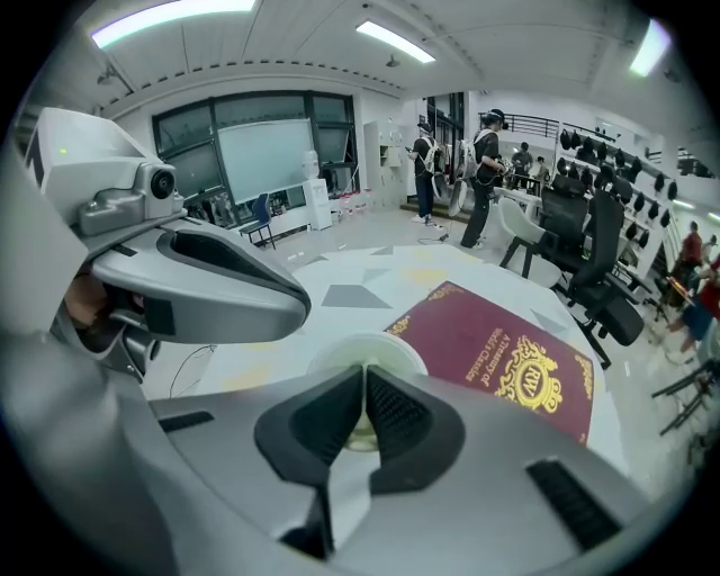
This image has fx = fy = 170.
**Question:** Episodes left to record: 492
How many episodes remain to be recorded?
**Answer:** There are 492 episodes left to record.

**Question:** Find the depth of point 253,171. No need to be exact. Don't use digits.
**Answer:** two hundred seventeen centimetres

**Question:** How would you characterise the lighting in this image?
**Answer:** Bright indoor overhead lighting.

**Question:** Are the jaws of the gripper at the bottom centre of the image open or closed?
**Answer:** Nearly fully closed.

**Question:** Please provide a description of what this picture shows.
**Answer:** A fisheye view shows a gripper at a pale round container beside a maroon book on a white table, with another gripper device at the left and people, chairs and a water dispenser in the room behind.

